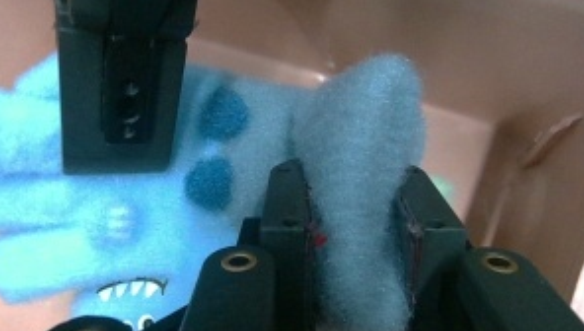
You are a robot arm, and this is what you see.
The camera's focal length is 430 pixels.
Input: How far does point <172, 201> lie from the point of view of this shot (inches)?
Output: It's 3.8 in away.
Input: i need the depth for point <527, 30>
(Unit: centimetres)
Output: That's 11.9 cm.
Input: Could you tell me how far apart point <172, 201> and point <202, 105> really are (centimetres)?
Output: Straight line: 2.3 cm.
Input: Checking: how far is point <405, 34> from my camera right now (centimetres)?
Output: 14.7 cm from the camera.
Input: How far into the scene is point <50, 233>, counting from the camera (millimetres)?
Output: Depth: 98 mm.
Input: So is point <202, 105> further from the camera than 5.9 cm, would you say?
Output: Yes.
